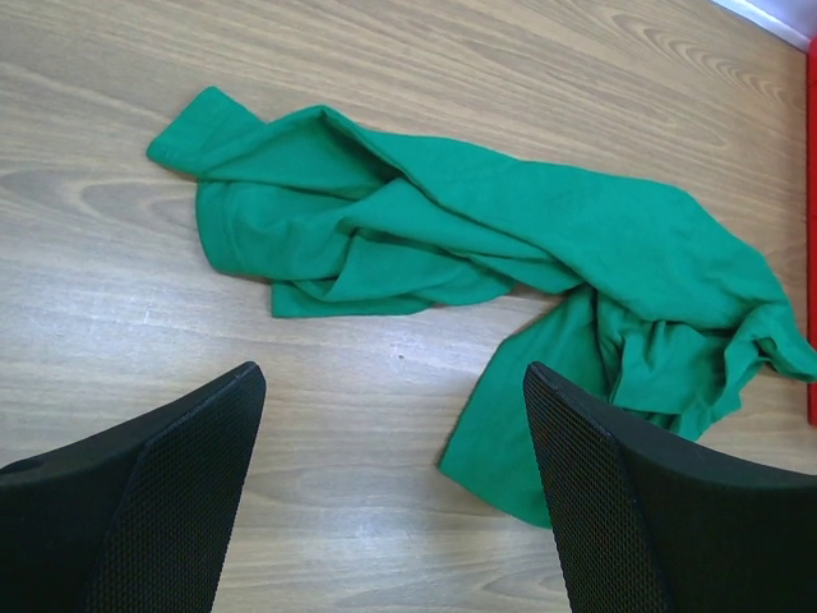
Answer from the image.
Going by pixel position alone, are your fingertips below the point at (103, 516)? no
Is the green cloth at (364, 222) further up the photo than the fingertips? yes
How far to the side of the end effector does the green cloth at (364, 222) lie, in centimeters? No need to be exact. 2 centimeters left
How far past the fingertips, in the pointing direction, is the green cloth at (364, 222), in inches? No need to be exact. 6 inches
